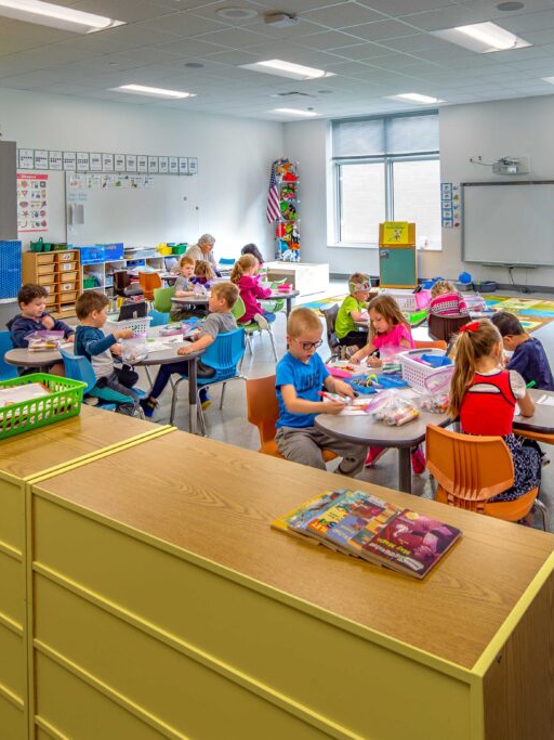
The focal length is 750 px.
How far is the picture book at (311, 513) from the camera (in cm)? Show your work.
Endpoints: (276, 530), (344, 489)
Physical span: about 18.0 cm
Span in pixels = sqrt((344 - 276)^2 + (530 - 489)^2) = 79 px
Depth = focal length * physical span / span in pixels = 750 * 18.0 / 79 = 170.9 cm
